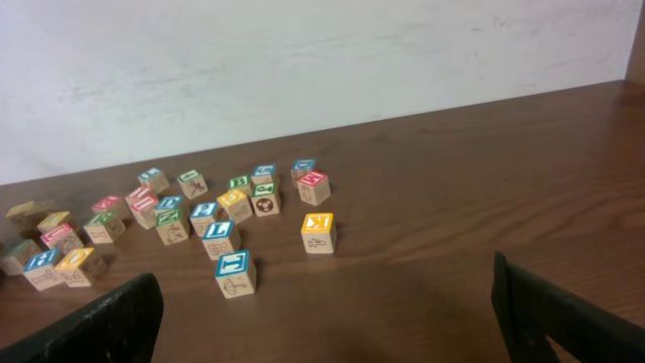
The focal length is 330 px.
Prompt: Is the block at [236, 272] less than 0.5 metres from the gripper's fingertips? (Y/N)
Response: Y

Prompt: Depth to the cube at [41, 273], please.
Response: 0.357 metres

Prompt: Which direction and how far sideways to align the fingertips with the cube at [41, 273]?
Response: Left 0.308 metres

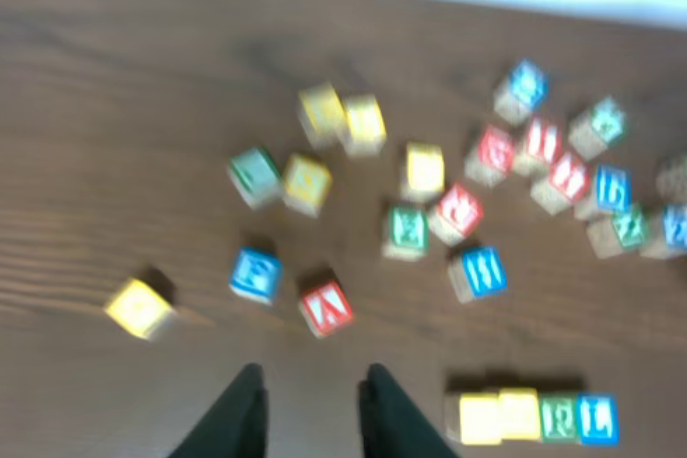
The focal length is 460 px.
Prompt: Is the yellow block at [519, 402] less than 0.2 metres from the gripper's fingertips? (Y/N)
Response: N

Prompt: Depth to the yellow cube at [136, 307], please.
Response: 0.323 metres

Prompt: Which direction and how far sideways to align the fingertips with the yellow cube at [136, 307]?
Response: Left 0.123 metres

